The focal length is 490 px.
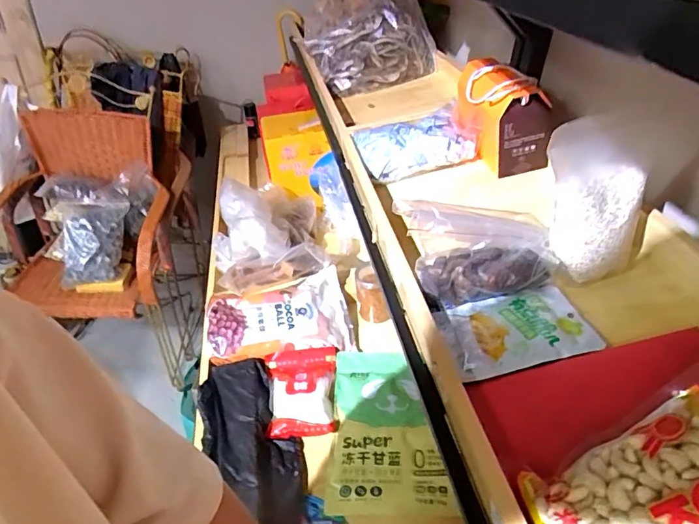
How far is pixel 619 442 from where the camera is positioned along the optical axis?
1.170ft

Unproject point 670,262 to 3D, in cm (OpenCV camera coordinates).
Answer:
(38.3, 0.1, 58.2)

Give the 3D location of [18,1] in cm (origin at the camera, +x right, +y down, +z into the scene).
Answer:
(-126.4, -99.5, 186.6)

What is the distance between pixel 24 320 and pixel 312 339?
77.8 centimetres

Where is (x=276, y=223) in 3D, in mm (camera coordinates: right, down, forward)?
(-185, -96, 1230)

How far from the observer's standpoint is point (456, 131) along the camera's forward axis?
0.855 meters

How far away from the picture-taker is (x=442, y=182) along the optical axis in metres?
0.854

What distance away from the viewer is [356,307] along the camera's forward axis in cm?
114.9

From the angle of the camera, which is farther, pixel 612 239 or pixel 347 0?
pixel 347 0

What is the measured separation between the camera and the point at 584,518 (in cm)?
33.5

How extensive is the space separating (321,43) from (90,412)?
105.8 centimetres

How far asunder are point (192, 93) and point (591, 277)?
173.0cm

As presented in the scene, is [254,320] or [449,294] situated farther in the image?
[254,320]

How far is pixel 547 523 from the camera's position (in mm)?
349

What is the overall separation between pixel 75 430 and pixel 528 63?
3.211ft

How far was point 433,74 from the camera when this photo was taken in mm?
1261

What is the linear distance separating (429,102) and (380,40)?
0.194 meters

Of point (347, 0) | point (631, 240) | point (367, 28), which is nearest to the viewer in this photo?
point (631, 240)

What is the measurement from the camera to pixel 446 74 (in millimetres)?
1251

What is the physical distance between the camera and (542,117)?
76.0cm

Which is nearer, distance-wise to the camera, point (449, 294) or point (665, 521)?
point (665, 521)

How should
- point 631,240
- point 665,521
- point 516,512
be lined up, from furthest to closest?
point 631,240, point 516,512, point 665,521

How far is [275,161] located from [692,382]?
123.8 centimetres
